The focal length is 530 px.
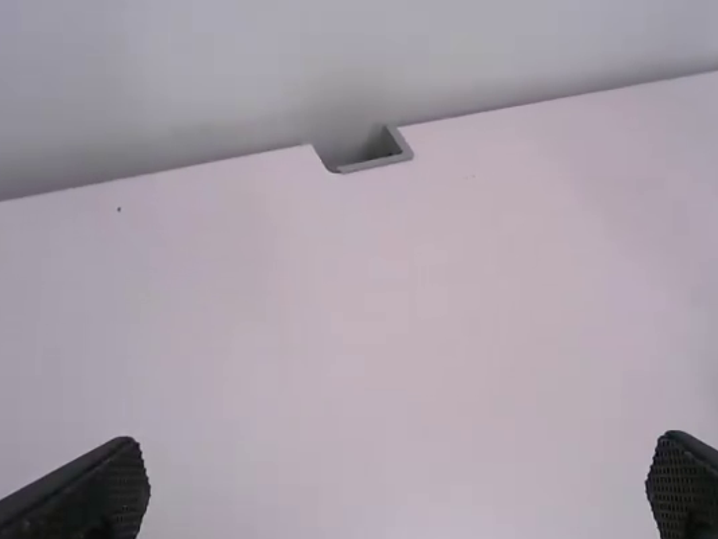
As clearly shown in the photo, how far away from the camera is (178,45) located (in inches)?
11.10

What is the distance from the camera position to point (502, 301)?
31.3cm

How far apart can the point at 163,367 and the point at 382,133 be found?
0.763ft

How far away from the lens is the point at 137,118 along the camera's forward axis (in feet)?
1.006

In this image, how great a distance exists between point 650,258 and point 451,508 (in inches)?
9.39

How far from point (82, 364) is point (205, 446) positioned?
0.221ft

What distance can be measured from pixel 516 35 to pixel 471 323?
0.232m

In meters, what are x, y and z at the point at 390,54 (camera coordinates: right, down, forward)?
(0.021, -0.144, 0.350)

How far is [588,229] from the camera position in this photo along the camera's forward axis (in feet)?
1.197

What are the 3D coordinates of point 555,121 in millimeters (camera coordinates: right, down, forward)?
(166, -124, 430)

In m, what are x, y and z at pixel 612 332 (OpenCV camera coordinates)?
(0.158, 0.040, 0.316)

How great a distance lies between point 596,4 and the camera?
397 mm

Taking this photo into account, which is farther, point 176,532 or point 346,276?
point 346,276

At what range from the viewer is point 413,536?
22.9cm

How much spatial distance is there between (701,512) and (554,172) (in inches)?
13.76

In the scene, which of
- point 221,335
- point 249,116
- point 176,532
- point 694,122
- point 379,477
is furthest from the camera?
point 694,122

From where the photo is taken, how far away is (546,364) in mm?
293

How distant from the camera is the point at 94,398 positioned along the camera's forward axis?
0.237 m

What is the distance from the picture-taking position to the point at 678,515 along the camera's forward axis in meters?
0.082

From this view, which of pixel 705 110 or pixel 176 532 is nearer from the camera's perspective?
pixel 176 532

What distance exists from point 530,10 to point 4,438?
0.401 meters

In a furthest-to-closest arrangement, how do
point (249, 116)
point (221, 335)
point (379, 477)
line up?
point (249, 116)
point (221, 335)
point (379, 477)

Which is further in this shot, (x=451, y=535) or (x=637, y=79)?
(x=637, y=79)
